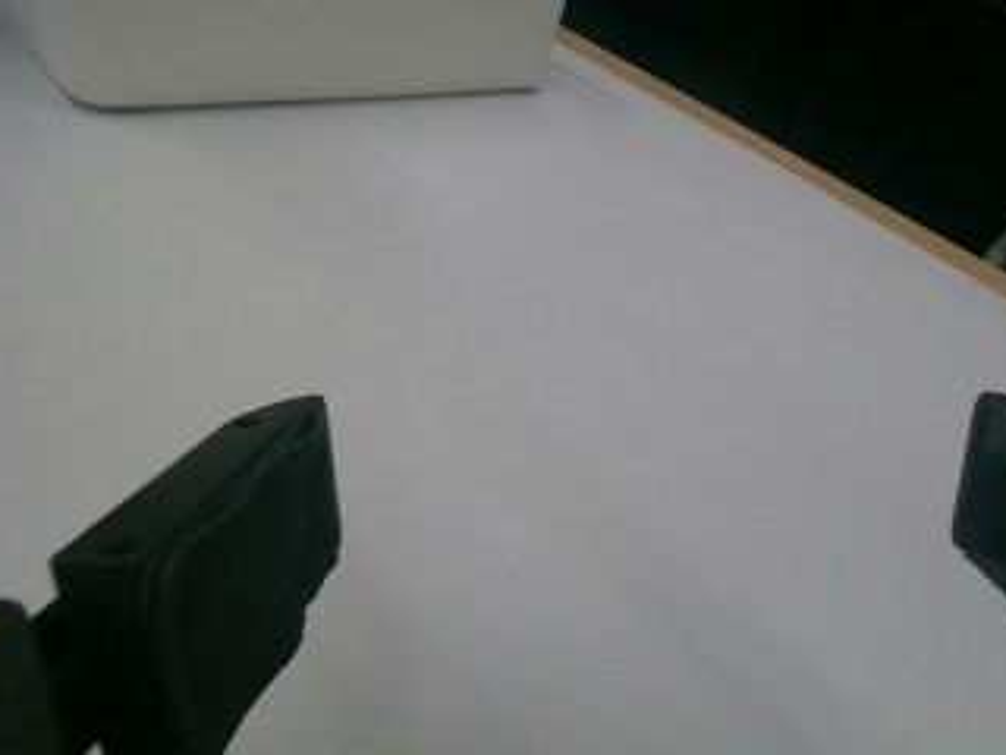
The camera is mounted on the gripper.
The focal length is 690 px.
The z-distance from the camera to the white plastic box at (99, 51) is 10.8 inches.
